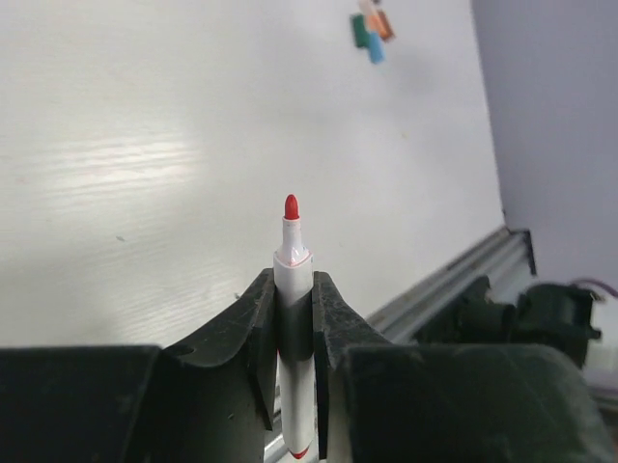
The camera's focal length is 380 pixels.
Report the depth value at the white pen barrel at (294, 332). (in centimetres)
12.7 cm, roughly.

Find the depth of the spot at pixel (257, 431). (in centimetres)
Estimated at 8.4 cm.

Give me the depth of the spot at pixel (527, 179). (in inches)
Depth: 26.2 in.

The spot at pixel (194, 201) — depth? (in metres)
0.253 m.

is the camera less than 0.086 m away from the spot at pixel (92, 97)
no

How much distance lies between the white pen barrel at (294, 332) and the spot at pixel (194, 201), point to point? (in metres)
~0.156 m

